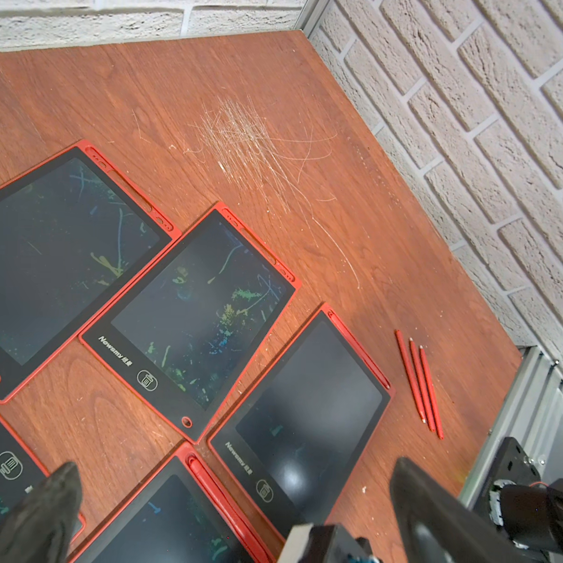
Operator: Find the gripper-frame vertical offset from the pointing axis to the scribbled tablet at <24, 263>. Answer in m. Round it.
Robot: 0.02 meters down
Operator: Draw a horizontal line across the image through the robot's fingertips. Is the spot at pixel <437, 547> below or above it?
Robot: below
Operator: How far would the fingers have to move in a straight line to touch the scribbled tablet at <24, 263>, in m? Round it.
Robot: roughly 0.28 meters
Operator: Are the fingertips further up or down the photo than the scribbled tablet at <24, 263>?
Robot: down
